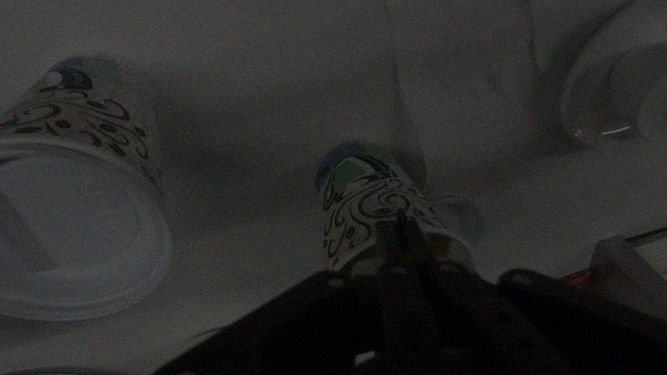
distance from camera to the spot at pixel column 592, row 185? approx. 414 mm
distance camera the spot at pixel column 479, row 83 approx. 317 mm
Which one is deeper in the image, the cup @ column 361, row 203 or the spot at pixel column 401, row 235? the cup @ column 361, row 203
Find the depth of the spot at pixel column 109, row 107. approx. 198 mm
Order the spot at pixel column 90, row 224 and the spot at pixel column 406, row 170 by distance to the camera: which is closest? the spot at pixel column 90, row 224
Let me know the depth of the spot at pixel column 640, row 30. approx. 307 mm
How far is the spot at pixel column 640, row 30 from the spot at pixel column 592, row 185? approx. 151 mm
